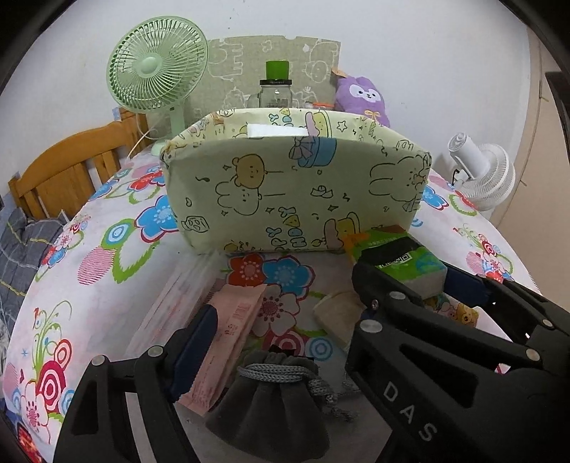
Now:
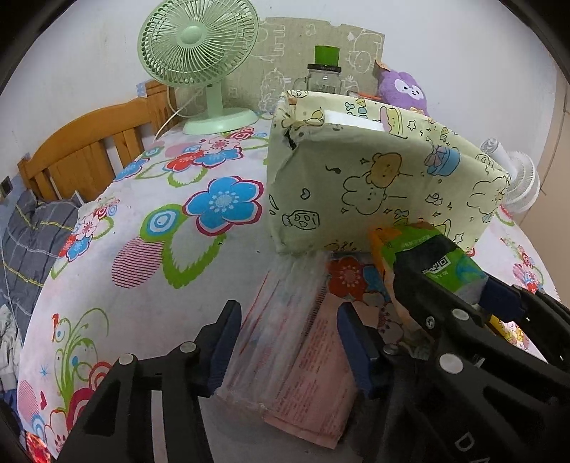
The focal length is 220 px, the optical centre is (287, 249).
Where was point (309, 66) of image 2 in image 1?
[261, 82]
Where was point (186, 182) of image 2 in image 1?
[142, 199]
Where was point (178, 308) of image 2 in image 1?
[116, 297]
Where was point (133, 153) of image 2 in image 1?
[110, 173]
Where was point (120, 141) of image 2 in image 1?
[100, 162]
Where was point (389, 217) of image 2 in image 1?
[275, 216]
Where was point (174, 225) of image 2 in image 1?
[125, 235]
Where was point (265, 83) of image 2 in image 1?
[226, 101]
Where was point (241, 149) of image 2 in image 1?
hidden
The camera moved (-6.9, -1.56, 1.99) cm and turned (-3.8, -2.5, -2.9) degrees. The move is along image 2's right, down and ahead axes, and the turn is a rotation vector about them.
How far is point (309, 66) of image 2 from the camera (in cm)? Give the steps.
Same point in image 1: (261, 82)
Lens distortion: too large to triangulate
Estimated depth ≈ 33.4 cm
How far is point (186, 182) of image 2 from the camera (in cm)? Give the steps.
Same point in image 1: (142, 199)
Lens distortion: too large to triangulate
Estimated depth ≈ 24.2 cm
